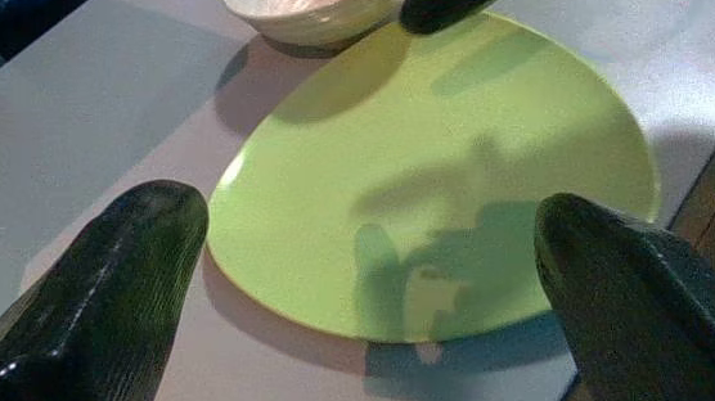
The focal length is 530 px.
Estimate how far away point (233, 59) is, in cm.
44.2
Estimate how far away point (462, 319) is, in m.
0.213
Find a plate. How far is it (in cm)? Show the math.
Pixel: (446, 180)
Edge pixels: (285, 316), (584, 60)
Size in pixels = √((584 - 285)² + (316 - 60)²) = 394 px
Actual size ≈ 20.5 cm
Distance = focal length × actual size / size in pixels = 530 × 20.5 / 394 = 27.6 cm
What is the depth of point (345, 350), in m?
0.230
